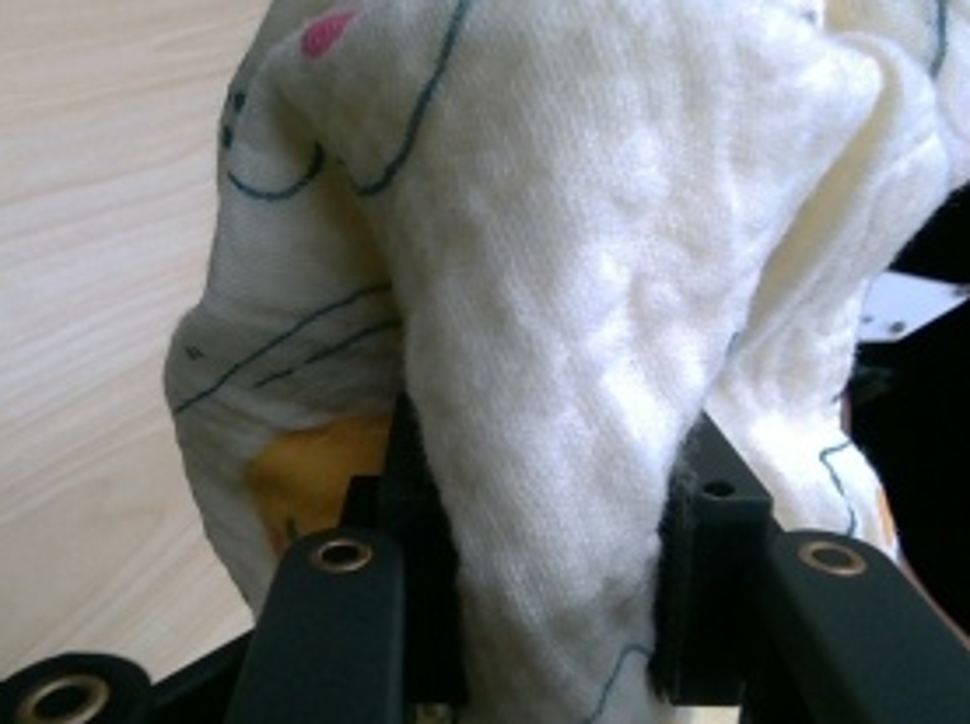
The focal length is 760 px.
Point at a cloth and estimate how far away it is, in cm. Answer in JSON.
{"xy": [583, 176], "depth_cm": 6.9}
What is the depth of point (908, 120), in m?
0.085
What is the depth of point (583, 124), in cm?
6.8
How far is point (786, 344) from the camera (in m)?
0.099
